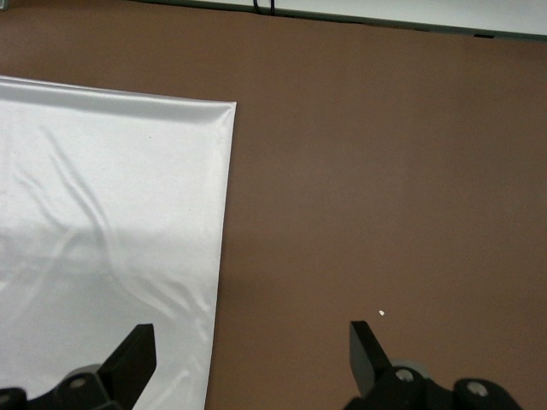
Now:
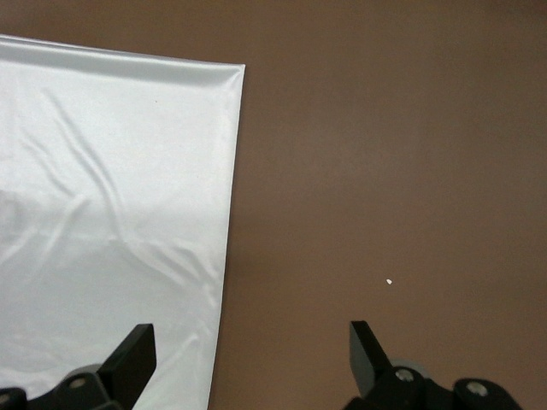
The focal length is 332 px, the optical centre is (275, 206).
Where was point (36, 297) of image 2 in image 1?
[23, 334]
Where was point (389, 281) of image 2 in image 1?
[381, 312]
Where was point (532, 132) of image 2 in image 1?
[513, 164]
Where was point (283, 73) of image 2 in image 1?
[273, 109]
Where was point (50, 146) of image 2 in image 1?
[45, 181]
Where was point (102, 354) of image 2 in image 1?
hidden
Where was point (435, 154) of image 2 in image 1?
[422, 185]
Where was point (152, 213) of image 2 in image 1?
[144, 246]
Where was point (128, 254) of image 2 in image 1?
[119, 288]
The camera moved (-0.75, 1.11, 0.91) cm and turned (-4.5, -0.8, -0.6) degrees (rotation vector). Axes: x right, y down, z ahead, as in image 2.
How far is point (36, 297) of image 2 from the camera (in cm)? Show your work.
In image 1: (23, 334)
Lens distortion: small
Corrected for the turn = (23, 334) rotated by (4.5, 0.8, 0.6) degrees = (35, 301)
Disparity in y = 301 - 297 = 4 px, too small to triangulate
Depth ≈ 60.3 cm
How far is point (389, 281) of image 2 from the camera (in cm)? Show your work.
In image 1: (381, 312)
Lens distortion: small
Corrected for the turn = (381, 312) rotated by (4.5, 0.8, 0.6) degrees = (383, 285)
Disparity in x = 383 - 389 = -6 px, too small to triangulate
Depth ≈ 60.4 cm
